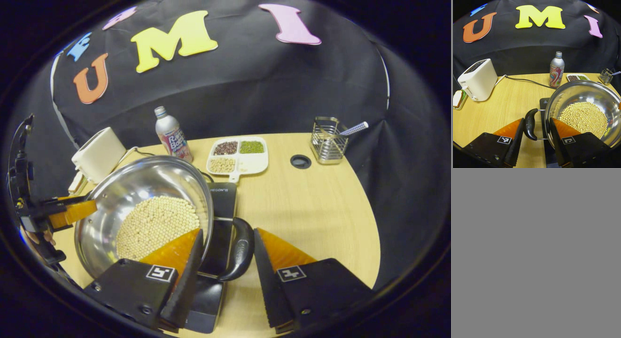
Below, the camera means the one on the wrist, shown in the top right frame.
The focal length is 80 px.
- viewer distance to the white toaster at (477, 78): 9 in
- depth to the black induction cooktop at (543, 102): 11 in
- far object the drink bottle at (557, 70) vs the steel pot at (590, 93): The drink bottle
